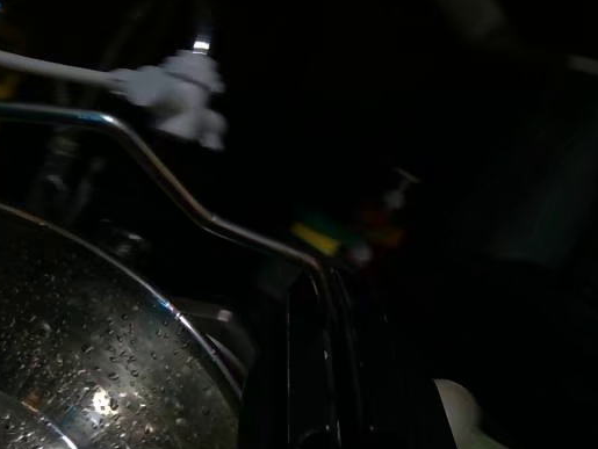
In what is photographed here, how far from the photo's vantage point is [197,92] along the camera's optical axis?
1.065ft

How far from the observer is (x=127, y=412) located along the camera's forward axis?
172 mm

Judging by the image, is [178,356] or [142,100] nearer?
[178,356]

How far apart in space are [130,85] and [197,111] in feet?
0.165

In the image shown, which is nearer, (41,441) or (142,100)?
(41,441)

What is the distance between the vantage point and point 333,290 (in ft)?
0.305

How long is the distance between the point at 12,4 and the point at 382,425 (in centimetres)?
42.3

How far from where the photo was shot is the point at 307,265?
0.327 feet

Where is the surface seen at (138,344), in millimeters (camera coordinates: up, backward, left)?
(-44, -175, 59)

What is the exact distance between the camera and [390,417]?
6.9cm

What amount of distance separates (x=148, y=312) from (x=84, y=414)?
0.043m

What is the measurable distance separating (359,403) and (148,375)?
4.86 inches

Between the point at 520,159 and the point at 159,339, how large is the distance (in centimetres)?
81.5

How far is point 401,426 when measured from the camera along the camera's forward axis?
0.224ft

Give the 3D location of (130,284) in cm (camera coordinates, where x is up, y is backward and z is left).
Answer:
(-2.2, -17.3, 6.2)

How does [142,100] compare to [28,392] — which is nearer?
[28,392]

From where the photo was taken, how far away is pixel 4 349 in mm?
167

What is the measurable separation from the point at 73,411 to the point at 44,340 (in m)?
0.028

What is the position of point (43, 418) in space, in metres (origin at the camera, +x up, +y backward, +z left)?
(-0.068, -0.167, 0.090)

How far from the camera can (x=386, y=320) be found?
0.090 metres

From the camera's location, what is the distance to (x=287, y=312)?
88 millimetres
